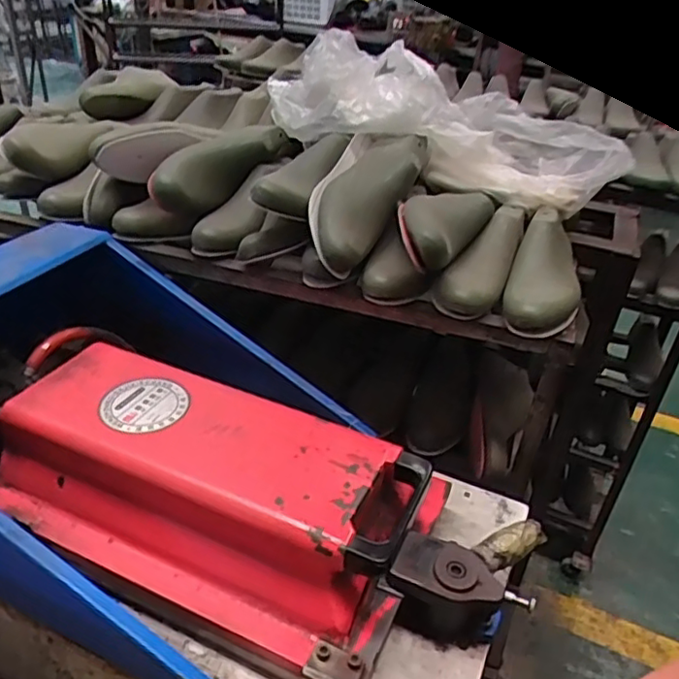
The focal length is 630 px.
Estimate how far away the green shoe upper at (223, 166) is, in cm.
96.1
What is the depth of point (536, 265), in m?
0.800
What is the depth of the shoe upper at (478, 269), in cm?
85.1
